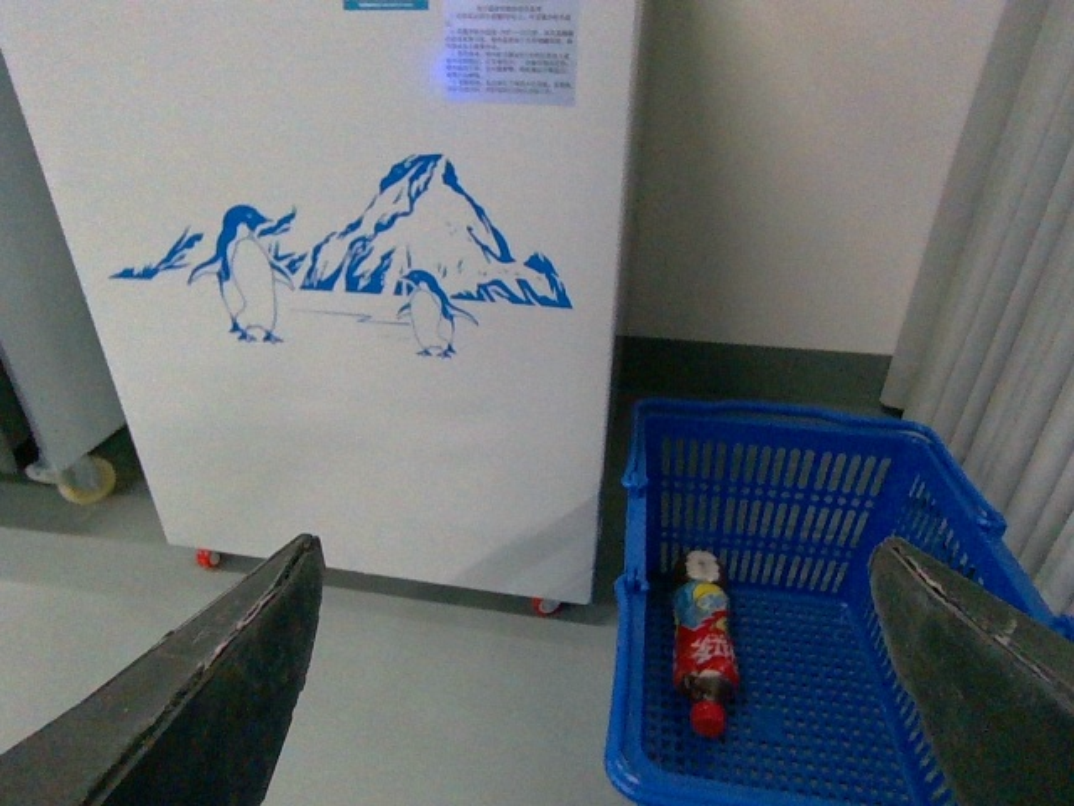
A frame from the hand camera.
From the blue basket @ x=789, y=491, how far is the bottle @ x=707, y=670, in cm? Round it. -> 23 centimetres
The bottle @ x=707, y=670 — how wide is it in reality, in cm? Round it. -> 6 centimetres
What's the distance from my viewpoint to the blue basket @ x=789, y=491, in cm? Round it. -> 78 centimetres
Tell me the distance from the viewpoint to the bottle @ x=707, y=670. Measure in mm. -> 695 millimetres
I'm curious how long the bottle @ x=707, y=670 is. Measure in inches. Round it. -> 8 inches
